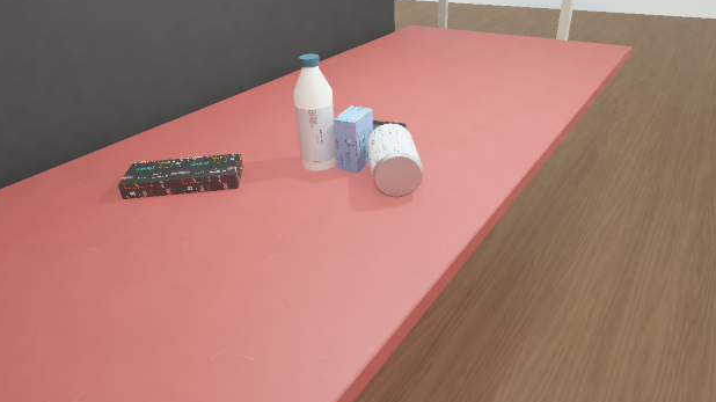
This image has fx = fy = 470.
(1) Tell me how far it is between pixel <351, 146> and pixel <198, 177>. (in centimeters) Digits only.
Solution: 24.2
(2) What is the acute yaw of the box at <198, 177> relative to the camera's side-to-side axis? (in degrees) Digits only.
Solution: 6
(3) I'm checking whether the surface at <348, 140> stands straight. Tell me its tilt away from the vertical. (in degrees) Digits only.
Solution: 0
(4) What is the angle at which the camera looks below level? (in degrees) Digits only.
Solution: 33
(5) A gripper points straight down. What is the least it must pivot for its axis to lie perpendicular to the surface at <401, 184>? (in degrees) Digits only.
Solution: 90
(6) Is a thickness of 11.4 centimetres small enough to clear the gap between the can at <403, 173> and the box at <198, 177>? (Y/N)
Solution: Y
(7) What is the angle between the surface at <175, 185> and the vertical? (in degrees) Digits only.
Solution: 1
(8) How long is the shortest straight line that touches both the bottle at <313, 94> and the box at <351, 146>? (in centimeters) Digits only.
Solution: 1.0
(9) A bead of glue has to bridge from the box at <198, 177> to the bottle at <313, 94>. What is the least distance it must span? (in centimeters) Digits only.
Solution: 9.9
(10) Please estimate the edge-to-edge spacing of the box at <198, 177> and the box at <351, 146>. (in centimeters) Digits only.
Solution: 15.9
